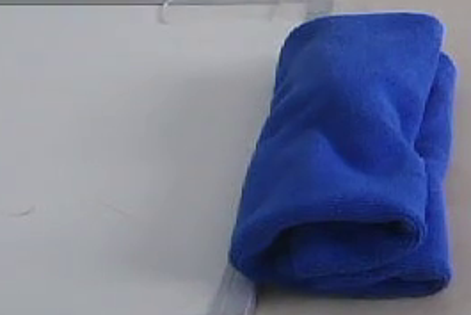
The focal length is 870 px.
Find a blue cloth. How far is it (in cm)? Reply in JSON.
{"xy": [342, 212], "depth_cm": 32.3}
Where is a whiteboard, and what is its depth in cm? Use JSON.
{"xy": [2, 177], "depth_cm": 41.7}
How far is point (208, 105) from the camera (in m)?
0.448
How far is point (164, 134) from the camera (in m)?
0.432
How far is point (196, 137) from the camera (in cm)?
42.7
